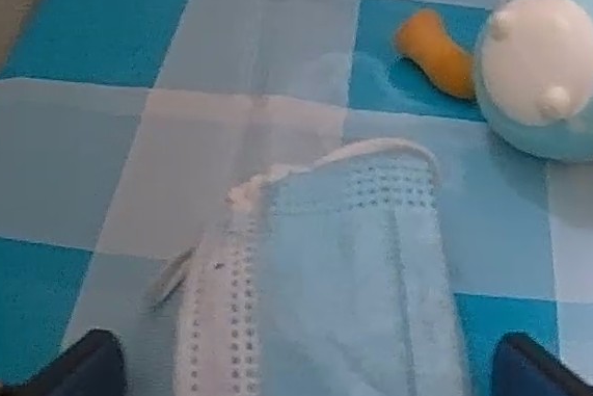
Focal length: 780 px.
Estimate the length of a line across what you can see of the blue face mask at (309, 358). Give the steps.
True size ≈ 5.1 cm
Endpoints: (176, 363), (466, 353)
Apparent size = sqrt((466 - 176)^2 + (363 - 353)^2) = 290 px
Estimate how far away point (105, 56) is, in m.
0.232
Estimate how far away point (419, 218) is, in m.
0.144
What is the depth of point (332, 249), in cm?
14.0
